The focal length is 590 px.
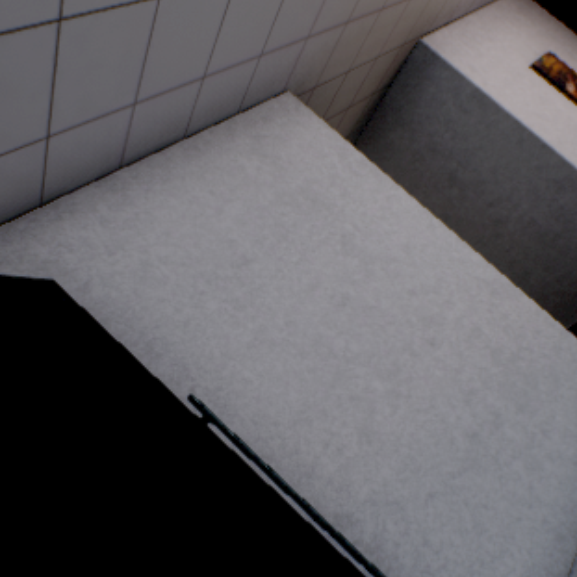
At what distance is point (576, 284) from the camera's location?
241 inches

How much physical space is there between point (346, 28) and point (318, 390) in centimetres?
270

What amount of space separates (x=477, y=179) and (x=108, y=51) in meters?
4.58

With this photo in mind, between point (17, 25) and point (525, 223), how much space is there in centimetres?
526

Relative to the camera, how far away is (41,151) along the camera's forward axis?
2.51 meters

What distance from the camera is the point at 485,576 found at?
2.50 m

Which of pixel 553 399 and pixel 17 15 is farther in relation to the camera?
pixel 553 399

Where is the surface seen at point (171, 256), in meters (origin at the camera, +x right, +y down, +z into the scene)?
(-0.57, -0.14, 2.90)

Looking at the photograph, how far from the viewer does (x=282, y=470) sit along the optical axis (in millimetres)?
2423

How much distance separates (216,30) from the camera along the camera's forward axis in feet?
9.79

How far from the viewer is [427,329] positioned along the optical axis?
131 inches

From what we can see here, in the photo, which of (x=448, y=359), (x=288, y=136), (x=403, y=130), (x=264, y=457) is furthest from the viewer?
(x=403, y=130)

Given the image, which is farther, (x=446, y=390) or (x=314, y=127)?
(x=314, y=127)

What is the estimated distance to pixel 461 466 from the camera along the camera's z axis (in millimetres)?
2829

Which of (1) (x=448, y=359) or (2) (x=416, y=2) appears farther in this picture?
(2) (x=416, y=2)

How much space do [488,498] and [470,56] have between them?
15.6 feet

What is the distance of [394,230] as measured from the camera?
148 inches

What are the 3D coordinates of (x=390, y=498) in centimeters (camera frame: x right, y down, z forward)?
(45, 94, 256)

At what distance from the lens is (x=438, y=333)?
3.35 metres

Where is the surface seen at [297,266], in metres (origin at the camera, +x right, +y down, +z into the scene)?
(0.05, -0.10, 3.22)

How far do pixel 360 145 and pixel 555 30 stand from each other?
2.98 metres

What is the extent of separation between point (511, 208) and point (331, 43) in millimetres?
2839

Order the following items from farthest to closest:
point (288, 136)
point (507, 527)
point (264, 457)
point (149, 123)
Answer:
point (288, 136) > point (149, 123) > point (507, 527) > point (264, 457)
